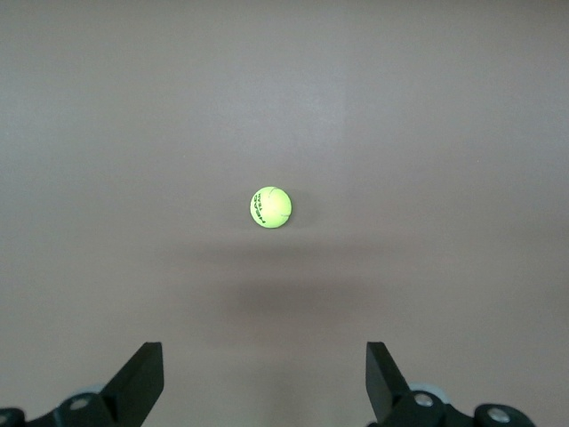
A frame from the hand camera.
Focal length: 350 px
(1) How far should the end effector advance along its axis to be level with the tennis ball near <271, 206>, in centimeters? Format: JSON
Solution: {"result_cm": 37.6}
